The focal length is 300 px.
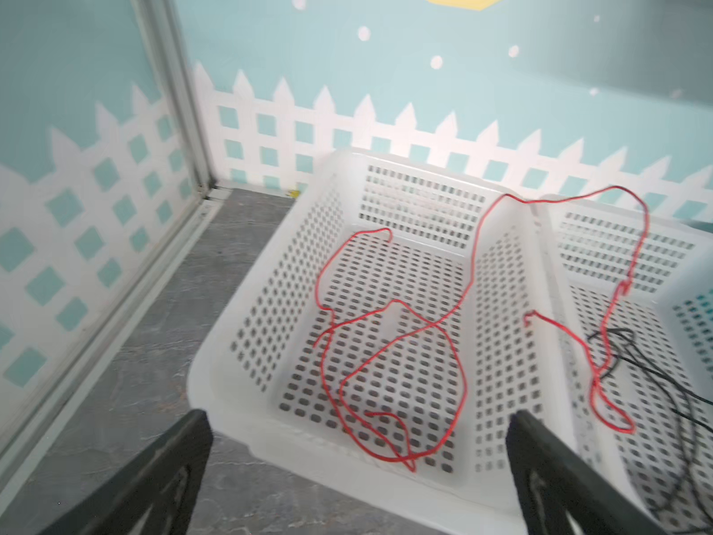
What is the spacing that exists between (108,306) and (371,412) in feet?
1.146

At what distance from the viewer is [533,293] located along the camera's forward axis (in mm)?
297

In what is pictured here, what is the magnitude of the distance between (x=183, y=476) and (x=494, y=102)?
0.465m

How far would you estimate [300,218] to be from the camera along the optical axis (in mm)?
308

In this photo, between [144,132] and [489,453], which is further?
[144,132]

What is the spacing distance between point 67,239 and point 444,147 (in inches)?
18.70

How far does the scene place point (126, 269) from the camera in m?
0.402

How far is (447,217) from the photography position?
1.481 feet

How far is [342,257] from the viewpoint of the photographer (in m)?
0.412

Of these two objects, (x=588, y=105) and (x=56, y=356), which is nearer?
(x=56, y=356)

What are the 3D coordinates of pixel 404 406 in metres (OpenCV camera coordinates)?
(0.049, 0.132, 0.309)

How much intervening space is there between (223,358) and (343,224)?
0.260 m

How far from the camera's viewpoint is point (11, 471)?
25.7 cm

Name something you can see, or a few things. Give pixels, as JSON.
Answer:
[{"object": "thin red cable", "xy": [395, 306]}]

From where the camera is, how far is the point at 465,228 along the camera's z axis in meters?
0.454

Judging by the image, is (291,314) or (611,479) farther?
(291,314)

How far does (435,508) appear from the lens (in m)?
0.177

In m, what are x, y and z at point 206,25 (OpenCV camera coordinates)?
(-0.192, -0.290, 0.374)
